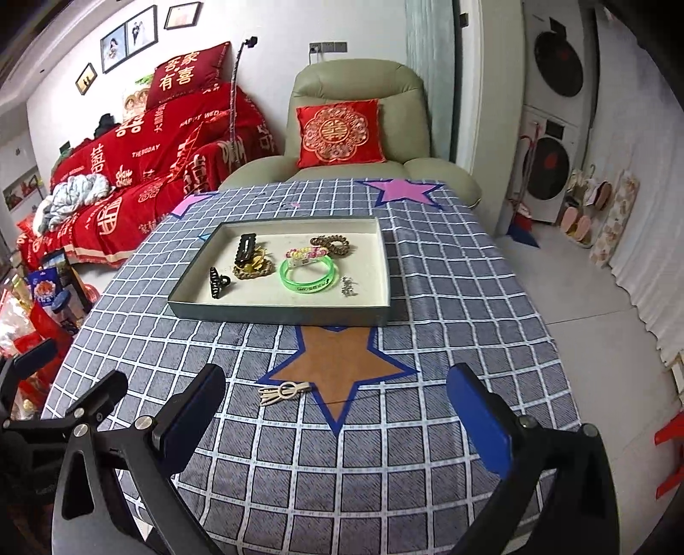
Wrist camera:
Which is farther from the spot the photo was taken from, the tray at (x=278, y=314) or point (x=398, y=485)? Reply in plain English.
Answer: Given the tray at (x=278, y=314) and point (x=398, y=485), the farther one from the lens is the tray at (x=278, y=314).
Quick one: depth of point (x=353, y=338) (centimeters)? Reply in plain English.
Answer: In this image, the depth of point (x=353, y=338) is roughly 29.4 cm.
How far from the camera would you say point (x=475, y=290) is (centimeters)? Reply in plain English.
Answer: The estimated depth of point (x=475, y=290) from the camera is 34.3 cm.
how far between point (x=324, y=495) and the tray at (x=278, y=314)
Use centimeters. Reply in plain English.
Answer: Point (x=324, y=495) and the tray at (x=278, y=314) are 20.0 cm apart.
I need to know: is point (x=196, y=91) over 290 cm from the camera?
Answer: No
